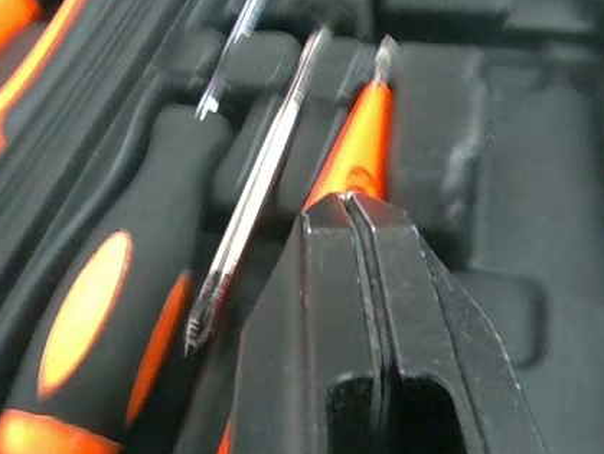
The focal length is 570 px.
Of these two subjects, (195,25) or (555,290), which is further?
(195,25)

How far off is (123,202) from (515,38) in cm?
10.6

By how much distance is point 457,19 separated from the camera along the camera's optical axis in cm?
14.6

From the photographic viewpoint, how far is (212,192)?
0.396 ft

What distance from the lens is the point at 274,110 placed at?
13.0cm

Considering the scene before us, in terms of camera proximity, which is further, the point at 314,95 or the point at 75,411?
the point at 314,95

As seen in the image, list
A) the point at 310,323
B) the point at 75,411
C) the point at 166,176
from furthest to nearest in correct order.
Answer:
the point at 166,176, the point at 75,411, the point at 310,323

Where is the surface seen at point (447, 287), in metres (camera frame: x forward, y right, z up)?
(0.068, 0.017, -0.007)

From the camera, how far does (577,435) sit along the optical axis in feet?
0.318

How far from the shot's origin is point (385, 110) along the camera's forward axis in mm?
124

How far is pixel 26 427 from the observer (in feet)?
0.309

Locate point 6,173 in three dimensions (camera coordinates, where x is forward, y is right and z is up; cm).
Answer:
(11.9, -6.3, 1.1)

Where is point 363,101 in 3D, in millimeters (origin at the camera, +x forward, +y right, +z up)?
(124, 14, 28)

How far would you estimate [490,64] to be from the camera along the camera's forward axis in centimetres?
14.2

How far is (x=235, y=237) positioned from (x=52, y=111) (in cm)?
5.5

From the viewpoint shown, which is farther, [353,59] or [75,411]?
[353,59]

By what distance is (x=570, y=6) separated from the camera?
0.143m

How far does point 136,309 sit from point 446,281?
6.0cm

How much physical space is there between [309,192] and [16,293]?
60 mm

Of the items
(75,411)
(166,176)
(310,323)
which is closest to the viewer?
(310,323)

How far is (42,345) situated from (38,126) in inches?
2.10

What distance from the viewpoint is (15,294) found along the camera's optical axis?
108 millimetres

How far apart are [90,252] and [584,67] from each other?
120 mm
